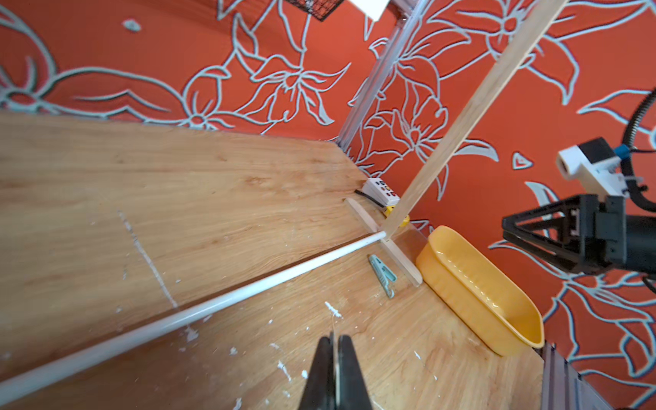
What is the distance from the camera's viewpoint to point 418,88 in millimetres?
706

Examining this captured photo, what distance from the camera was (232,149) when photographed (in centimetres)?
52.4

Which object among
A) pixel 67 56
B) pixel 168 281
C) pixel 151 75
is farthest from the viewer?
pixel 151 75

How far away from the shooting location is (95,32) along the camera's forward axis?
365mm

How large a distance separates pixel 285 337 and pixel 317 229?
200mm

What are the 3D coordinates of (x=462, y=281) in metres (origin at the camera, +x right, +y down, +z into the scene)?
(0.239, 0.126, 0.451)

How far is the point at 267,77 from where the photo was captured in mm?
576

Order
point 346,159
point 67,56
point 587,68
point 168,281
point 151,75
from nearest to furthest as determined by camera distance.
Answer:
1. point 168,281
2. point 67,56
3. point 151,75
4. point 587,68
5. point 346,159

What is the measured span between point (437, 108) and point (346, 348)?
71.8 cm

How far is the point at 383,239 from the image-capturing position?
531 mm

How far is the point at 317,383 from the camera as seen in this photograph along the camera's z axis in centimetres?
7.1

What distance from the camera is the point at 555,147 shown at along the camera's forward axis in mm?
526

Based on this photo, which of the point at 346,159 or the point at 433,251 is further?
the point at 346,159

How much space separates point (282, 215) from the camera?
0.456 m

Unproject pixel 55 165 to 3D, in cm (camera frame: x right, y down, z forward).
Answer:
(-32.9, -4.4, 32.3)

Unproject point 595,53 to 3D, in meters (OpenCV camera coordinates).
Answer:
(0.508, -0.269, 0.469)

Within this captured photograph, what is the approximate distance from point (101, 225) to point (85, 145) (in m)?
0.141

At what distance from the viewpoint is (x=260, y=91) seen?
0.585 m

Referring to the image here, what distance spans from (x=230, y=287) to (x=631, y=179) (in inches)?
18.81

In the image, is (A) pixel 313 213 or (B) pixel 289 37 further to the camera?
(B) pixel 289 37

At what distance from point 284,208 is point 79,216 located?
0.869 feet

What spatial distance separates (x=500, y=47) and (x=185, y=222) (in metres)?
0.716
